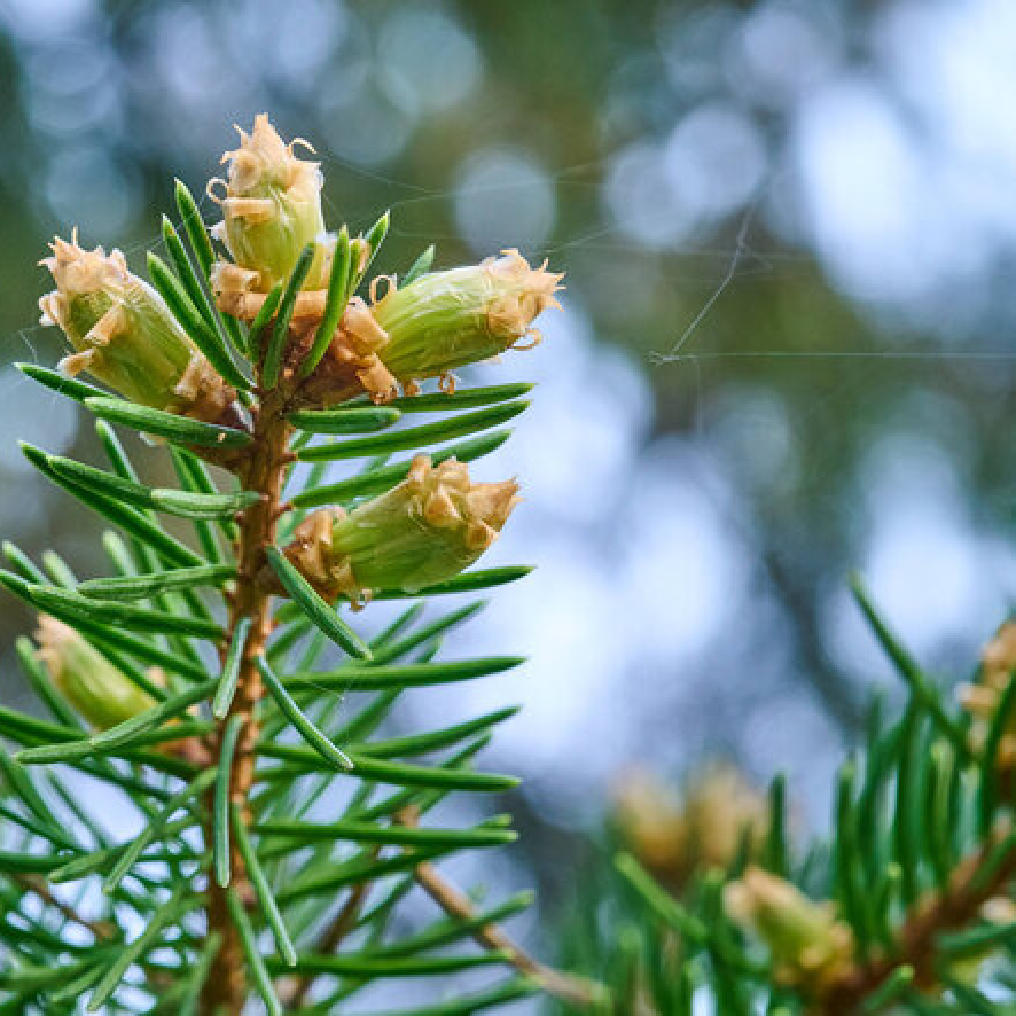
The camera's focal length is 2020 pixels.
### Of point (455, 503) and the side branch seen at (505, 943), which is a longer way from the camera?
The side branch seen at (505, 943).

### Give an estimate of the distance between the side branch seen at (505, 943) and point (83, 306).
~0.061 m.

### please estimate depth for point (102, 271)
~0.119 m.

